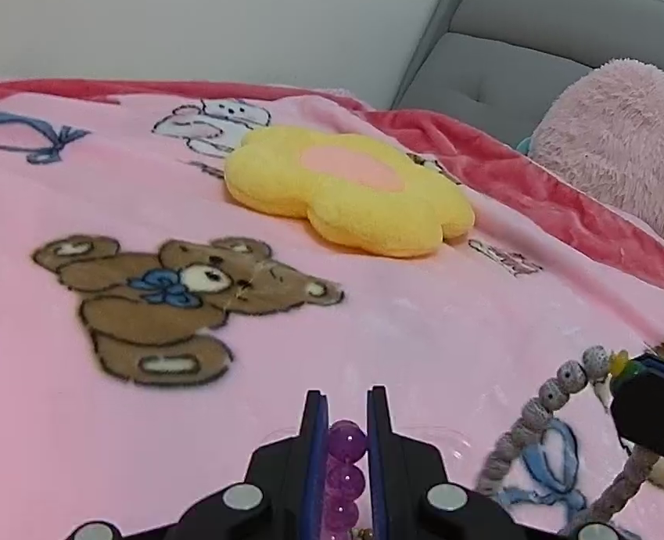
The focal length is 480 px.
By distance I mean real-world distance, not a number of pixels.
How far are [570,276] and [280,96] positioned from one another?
2.446 feet

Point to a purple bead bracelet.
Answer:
[342,498]

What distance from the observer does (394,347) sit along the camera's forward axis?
1.168 feet

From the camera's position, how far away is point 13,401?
0.207 meters

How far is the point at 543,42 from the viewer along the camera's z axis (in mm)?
1085

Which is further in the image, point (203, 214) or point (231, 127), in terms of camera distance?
point (231, 127)

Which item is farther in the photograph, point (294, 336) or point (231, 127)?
point (231, 127)

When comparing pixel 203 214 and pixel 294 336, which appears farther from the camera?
pixel 203 214

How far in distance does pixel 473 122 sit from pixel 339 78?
41.4 centimetres

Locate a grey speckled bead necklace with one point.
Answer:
(524, 431)

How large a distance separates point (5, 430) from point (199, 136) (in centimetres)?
58.4

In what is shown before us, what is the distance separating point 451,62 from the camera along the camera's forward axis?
1309 millimetres

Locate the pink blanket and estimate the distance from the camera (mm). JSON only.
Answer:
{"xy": [8, 392], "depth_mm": 210}

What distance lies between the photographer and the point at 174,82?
3.002ft

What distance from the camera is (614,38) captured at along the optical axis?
3.007 ft

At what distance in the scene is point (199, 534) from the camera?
2.68 inches

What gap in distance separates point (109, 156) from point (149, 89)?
0.408 meters

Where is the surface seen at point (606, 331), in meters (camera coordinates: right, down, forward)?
(0.301, 0.065, 0.465)

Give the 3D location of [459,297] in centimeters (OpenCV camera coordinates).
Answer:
(11.9, 2.5, 44.0)

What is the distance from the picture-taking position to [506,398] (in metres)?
0.330
